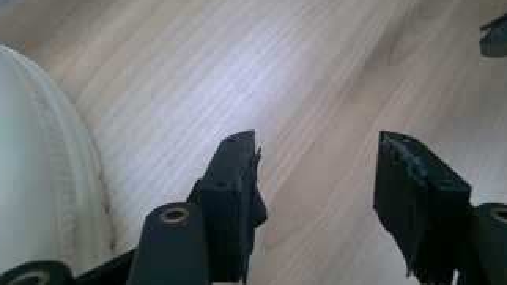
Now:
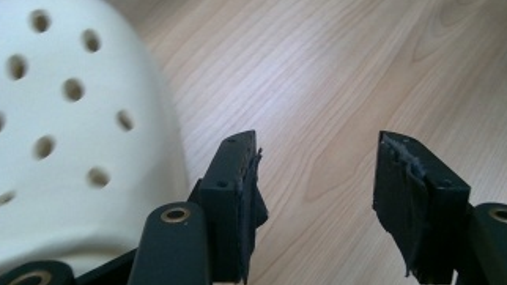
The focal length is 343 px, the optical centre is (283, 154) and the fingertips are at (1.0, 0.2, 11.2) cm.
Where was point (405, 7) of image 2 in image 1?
out of view
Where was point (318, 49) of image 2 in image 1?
[276, 56]
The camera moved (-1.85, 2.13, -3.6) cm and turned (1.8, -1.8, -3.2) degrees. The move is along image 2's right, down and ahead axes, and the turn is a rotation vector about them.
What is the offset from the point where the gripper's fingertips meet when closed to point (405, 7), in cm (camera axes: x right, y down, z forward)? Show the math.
Match in image 1: out of view, so can't triangulate
Depth ≈ 25.3 cm
Right of the camera ≈ 9.1 cm
Down from the camera ≈ -11.0 cm
Offset = (right, down, depth) - fingertips = (9.1, -11.0, 25.3) - (1.0, 0.2, 11.2) = (8.1, -11.2, 14.1) cm
Between the fingers? no
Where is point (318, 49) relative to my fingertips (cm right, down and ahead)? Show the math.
Match in image 1: (276, 56)
Lens distortion: small
Corrected for the turn = (276, 56) rotated by (-1.8, 1.8, 3.2) degrees = (292, 68)
Shift in x = 292 - 318 = -26 px
Pixels from centre = 292 - 283 = 9 px
Depth = (focal length × move right - pixels from centre × move ahead) / shift = (343 × (-1.85) - 9 × (-3.6)) / (-26) = (-634.55 - (-32.4)) / (-26) = -602.15 / (-26) = 23.2 cm
Right of the camera = (x - centre x) × depth / focal length = (318 - 283) × 23.2 / 343 = 2.4 cm
Down from the camera = (y - centre y) × depth / focal length = (49 - 154) × 23.2 / 343 = -7.1 cm
Offset = (right, down, depth) - fingertips = (2.4, -7.1, 23.2) - (1.0, 0.2, 11.2) = (1.4, -7.3, 12.0) cm
Between the fingers? no
